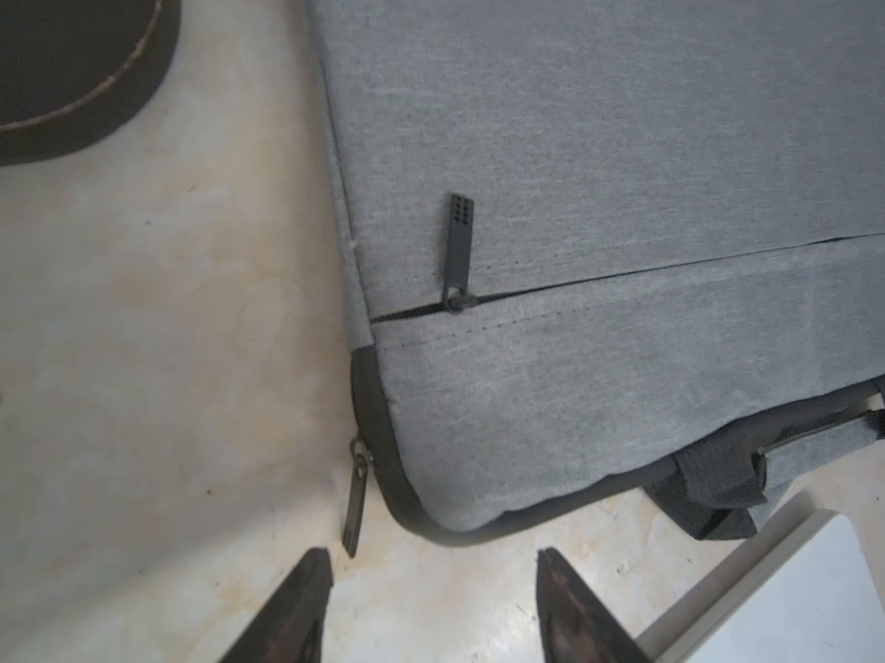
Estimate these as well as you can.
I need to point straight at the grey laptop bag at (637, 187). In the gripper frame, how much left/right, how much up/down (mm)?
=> 85 mm to the right and 72 mm up.
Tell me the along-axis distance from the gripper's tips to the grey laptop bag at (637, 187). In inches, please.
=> About 3.5 in.
